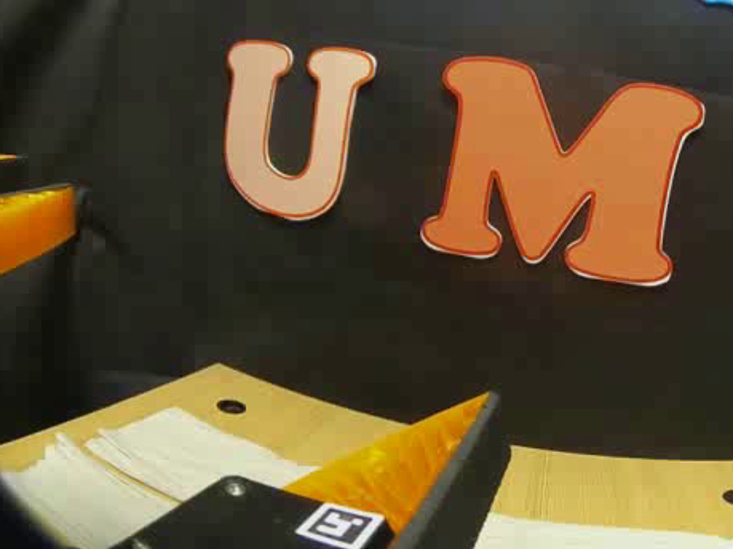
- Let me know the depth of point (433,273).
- 29 inches
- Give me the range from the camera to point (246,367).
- 38 inches
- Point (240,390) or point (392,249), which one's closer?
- point (392,249)
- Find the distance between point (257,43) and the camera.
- 31 inches
